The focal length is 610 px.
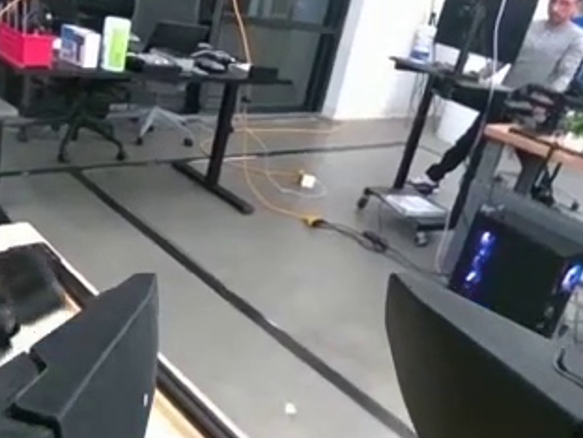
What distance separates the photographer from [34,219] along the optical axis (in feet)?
9.11

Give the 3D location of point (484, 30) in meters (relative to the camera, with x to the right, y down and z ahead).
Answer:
(1.023, -1.008, 3.313)

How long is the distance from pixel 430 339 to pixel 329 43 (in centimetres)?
591.0

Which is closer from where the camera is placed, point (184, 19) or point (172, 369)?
point (172, 369)

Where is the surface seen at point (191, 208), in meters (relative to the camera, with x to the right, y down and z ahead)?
(-0.563, -0.059, 3.340)

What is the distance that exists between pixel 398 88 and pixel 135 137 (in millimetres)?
2937

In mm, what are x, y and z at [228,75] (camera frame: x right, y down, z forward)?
(-324, -730, 3045)

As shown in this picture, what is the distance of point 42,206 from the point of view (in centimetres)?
291.5

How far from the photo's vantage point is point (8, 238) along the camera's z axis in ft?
3.08

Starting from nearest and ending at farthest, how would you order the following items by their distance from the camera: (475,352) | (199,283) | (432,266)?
(475,352), (199,283), (432,266)

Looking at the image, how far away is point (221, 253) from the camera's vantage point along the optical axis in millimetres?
2939

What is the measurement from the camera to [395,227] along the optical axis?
3.81 m

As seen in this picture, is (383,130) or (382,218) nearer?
(382,218)

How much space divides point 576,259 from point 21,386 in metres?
2.95

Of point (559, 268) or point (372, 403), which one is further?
point (559, 268)

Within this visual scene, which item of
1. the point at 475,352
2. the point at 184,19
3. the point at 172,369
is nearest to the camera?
the point at 475,352

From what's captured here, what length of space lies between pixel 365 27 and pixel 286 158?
1.83 m

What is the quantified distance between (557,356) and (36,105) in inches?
155.60

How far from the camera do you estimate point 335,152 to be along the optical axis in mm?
4964

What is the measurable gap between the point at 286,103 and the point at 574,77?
279.9cm

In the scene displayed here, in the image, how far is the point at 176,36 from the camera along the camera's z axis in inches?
117.05

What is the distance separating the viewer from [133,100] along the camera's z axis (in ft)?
14.95

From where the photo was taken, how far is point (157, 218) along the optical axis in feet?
10.27
